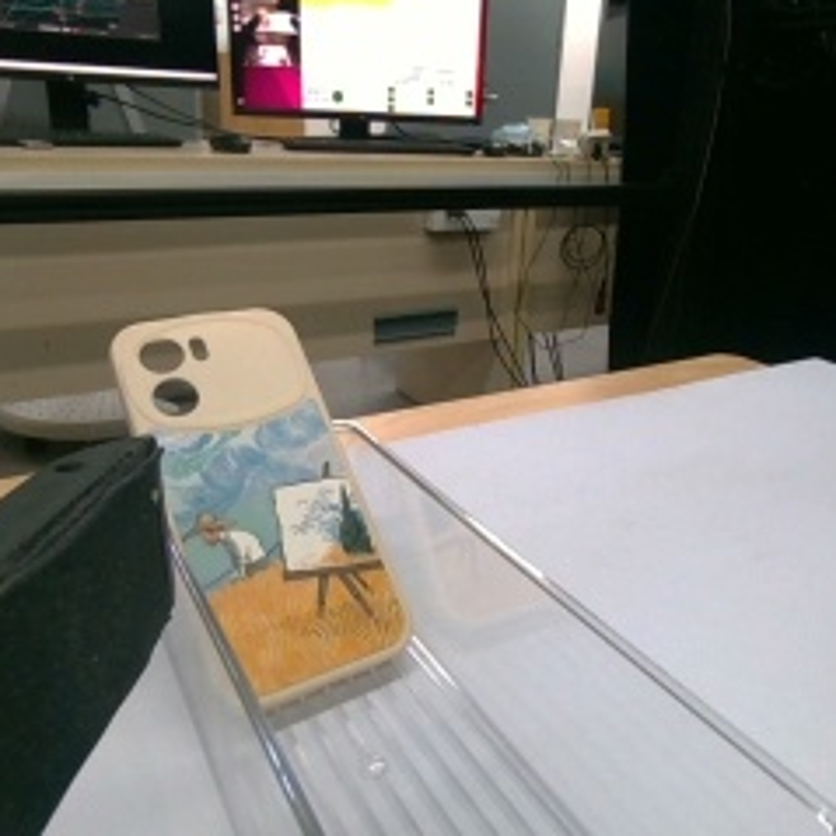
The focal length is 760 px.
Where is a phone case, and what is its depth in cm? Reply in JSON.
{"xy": [264, 501], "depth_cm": 30.1}
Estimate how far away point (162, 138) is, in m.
1.56
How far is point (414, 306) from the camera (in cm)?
171.3
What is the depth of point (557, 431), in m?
0.54
